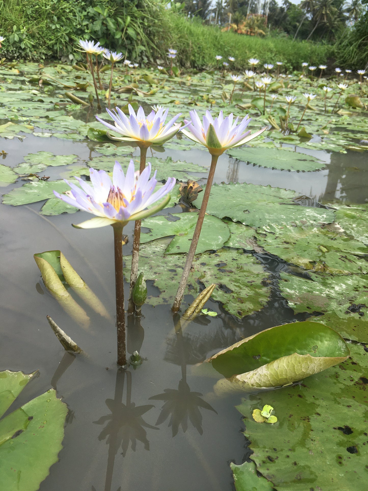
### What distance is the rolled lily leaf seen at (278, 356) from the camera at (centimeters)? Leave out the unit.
43.3

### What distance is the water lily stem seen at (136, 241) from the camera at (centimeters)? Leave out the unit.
49.8

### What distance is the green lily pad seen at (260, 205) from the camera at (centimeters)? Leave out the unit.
79.0

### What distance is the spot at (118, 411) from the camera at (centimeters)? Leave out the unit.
40.1

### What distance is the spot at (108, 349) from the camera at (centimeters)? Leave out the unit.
46.0

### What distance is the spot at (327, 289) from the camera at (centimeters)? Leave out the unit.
57.6

